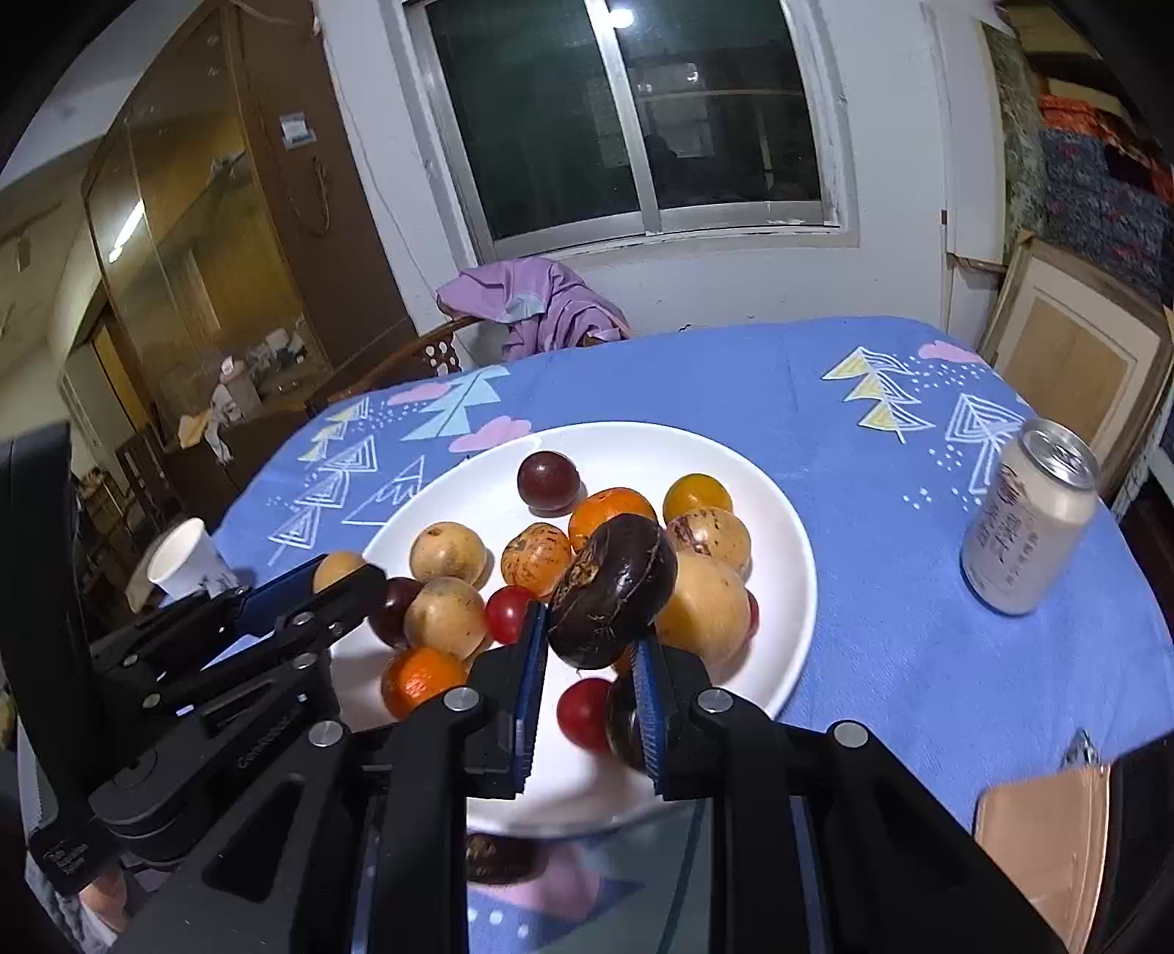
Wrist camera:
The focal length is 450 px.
Suppose the image is cut down the middle and the two halves trade places. Would the part of the white oval plate near (x=789, y=602) then sit in the right-hand half?
(A) yes
(B) no

(B)

To grab the white oval plate near (x=789, y=602), should the gripper move toward the right or left side of the image?
(A) right
(B) left

(A)

